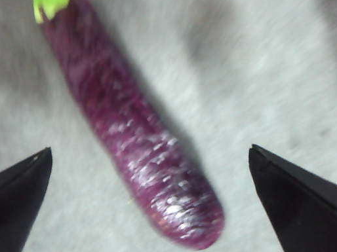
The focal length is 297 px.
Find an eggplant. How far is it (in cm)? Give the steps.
Location: (132, 135)
Edge pixels: (85, 116), (136, 82)
Span in pixels = √((136 − 85)² + (116 − 82)²) = 61 px
True span ≈ 3.1 cm
Depth = focal length × true span ÷ span in pixels = 297 × 3.1 ÷ 61 = 15.1 cm
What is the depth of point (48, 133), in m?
0.170
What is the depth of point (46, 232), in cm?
17.4
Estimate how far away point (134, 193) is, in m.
0.156
